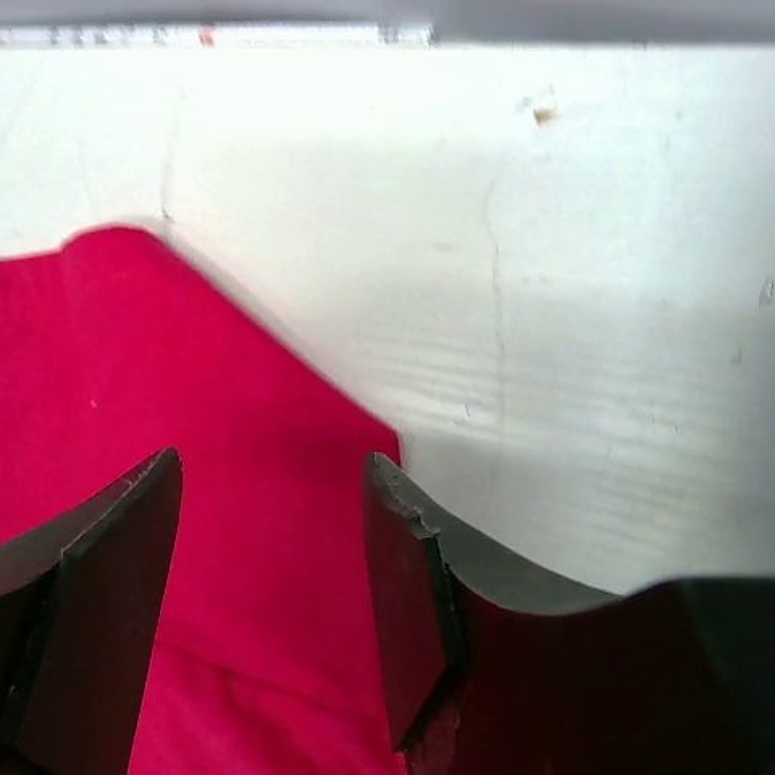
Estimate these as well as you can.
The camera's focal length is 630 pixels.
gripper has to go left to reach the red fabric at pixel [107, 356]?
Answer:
yep
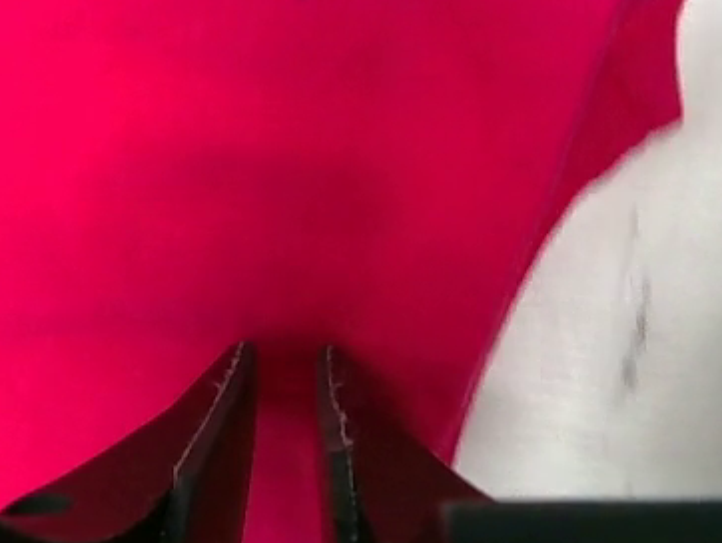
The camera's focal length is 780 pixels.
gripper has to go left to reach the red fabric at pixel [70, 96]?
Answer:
yep
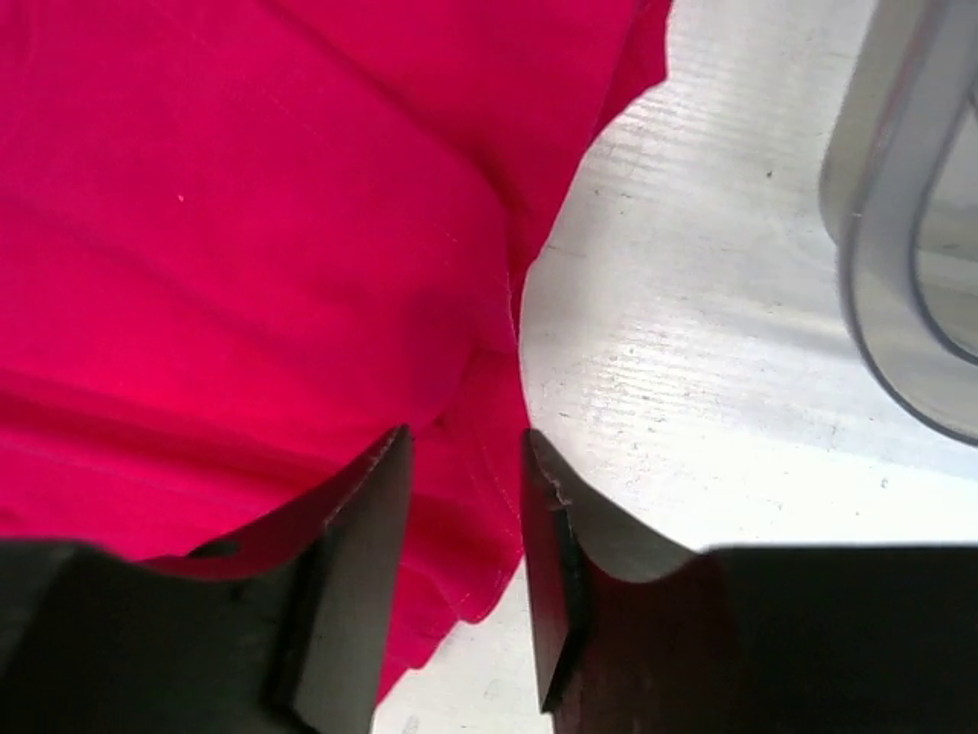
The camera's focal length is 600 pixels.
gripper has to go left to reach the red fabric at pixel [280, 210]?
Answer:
yep
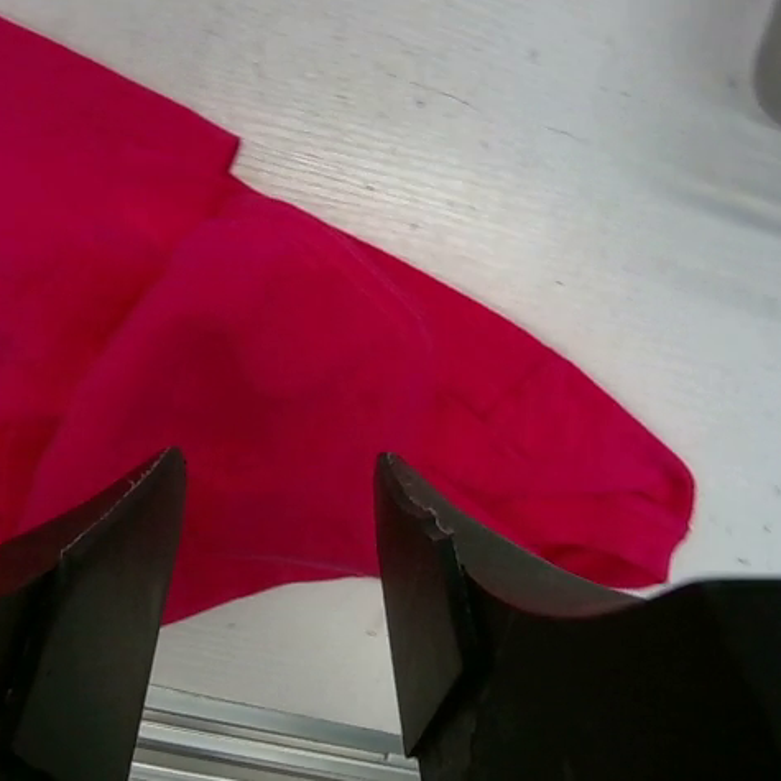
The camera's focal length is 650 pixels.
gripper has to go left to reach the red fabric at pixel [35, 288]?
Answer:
yep
